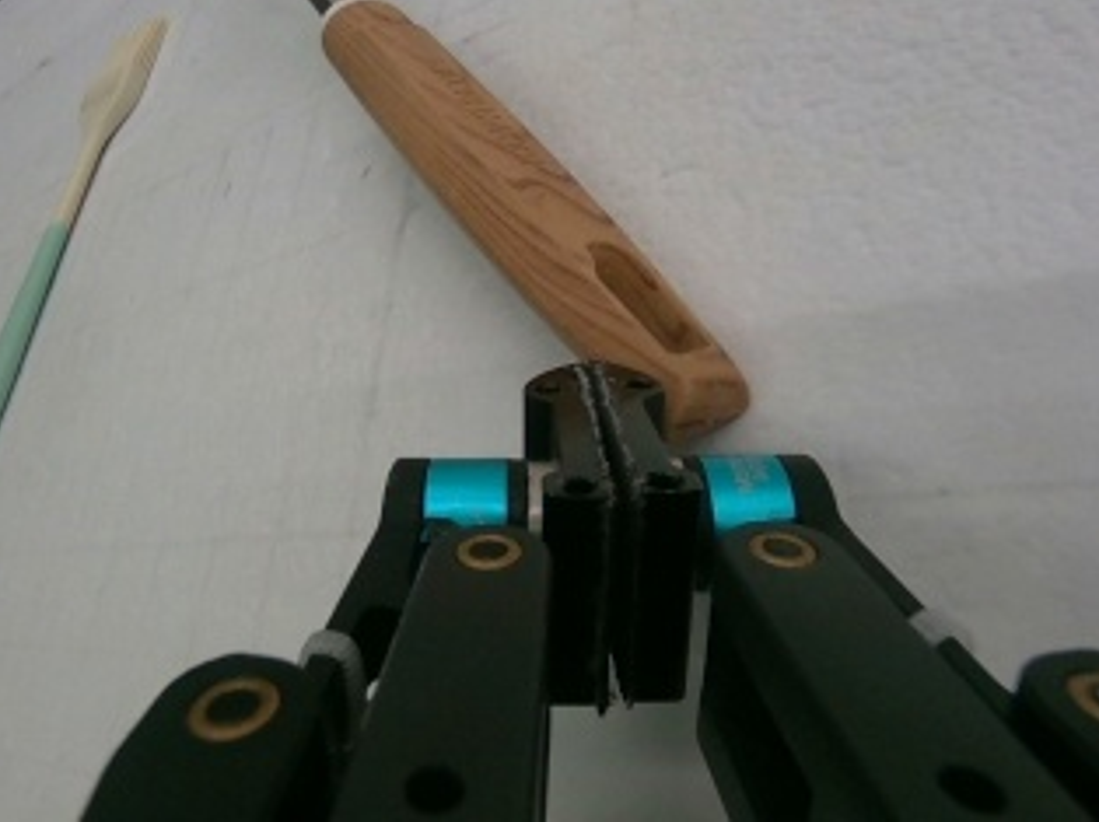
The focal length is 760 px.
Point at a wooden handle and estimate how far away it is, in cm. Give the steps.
Location: (519, 176)
Endpoints: (486, 256), (571, 178)
Size in pixels = sqrt((571 - 486)^2 + (256 - 178)^2) = 115 px
Physical size ≈ 1.7 cm
Distance = focal length * physical size / size in pixels = 760 * 1.7 / 115 = 11.2 cm
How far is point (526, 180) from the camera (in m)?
0.108
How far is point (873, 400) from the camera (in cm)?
9.6
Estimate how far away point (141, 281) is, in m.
0.226
